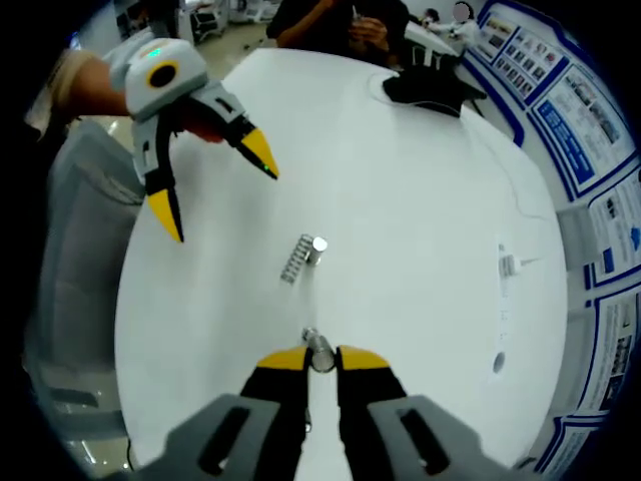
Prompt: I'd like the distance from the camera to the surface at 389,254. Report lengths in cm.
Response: 24.5 centimeters

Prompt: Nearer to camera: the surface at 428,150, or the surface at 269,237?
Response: the surface at 269,237

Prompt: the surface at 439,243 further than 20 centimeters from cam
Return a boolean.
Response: true

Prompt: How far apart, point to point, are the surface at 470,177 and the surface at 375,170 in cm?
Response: 22.1 centimeters

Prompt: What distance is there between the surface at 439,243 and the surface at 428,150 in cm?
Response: 17.8 centimeters

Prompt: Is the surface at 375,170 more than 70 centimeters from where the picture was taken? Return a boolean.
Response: false

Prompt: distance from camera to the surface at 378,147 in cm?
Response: 29.4 centimeters

